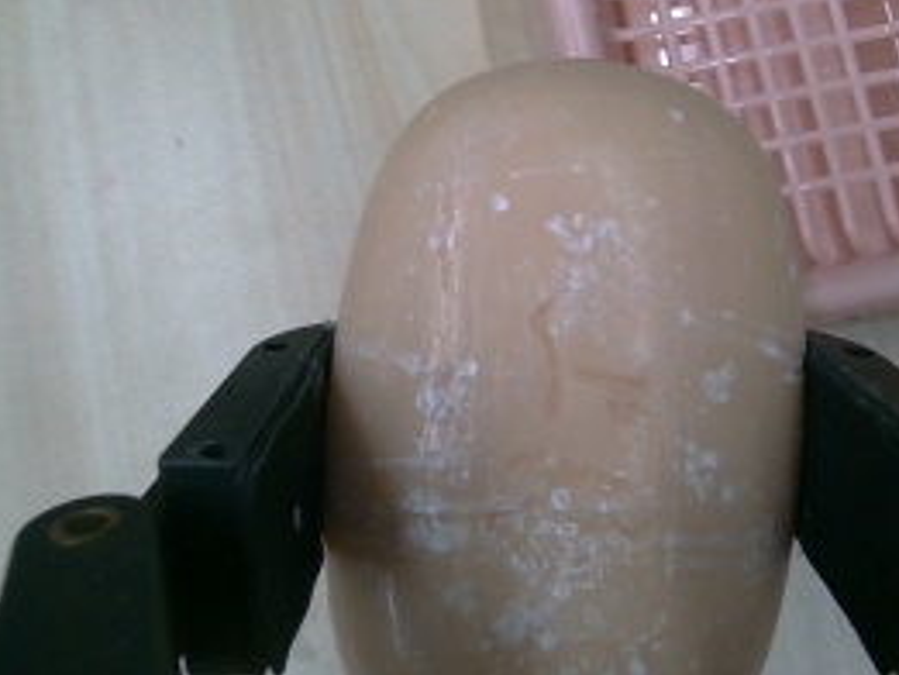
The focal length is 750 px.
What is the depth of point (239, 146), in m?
0.175
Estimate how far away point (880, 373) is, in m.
0.082
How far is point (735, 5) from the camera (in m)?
0.160
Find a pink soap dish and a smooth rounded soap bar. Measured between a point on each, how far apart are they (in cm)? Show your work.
Pink soap dish: pixel (838, 18), depth ≈ 15.6 cm
Smooth rounded soap bar: pixel (566, 380), depth ≈ 7.4 cm
Offset in the image plane ≈ 9.6 cm
Depth offset = 15.6 - 7.4 = 8.2 cm
Distance = sqrt(offset in the image plane^2 + depth offset^2) = sqrt(9.6^2 + 8.2^2) = 12.6 cm
